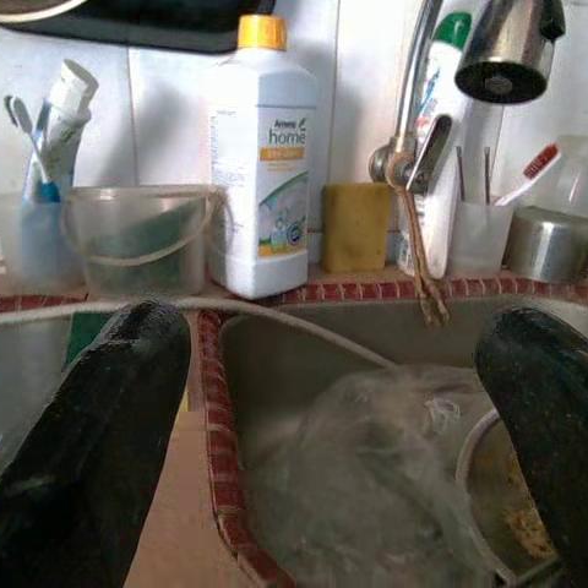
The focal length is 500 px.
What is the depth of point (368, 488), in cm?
40.1
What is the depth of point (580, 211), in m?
0.512
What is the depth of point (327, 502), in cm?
37.0
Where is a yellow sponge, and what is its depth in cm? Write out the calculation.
Location: (357, 226)
Endpoints: (355, 273), (357, 183)
Size in pixels = sqrt((357 - 355)^2 + (273 - 183)^2) = 90 px
Actual size: about 9.0 cm
Distance from the camera = focal length * actual size / size in pixels = 500 * 9.0 / 90 = 50.0 cm
